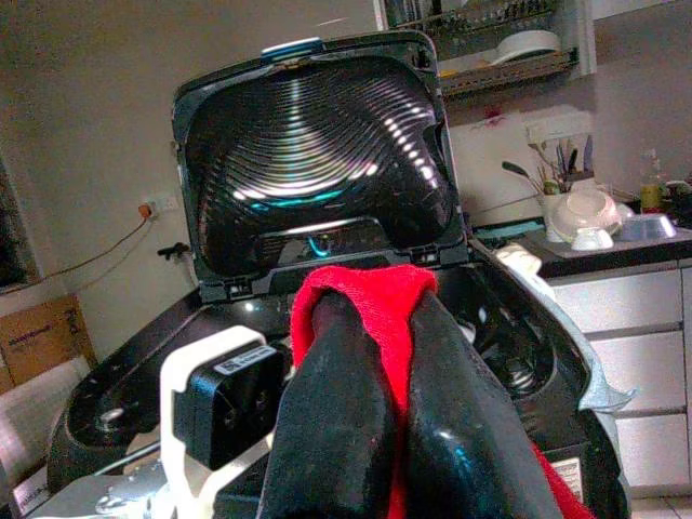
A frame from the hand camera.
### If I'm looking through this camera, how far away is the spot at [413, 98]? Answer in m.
0.697 m.

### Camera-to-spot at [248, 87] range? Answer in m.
0.717 m.

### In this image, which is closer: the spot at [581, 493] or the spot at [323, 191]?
The spot at [581, 493].

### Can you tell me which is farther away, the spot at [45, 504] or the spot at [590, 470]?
The spot at [590, 470].

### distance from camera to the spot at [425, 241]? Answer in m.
0.731 m.

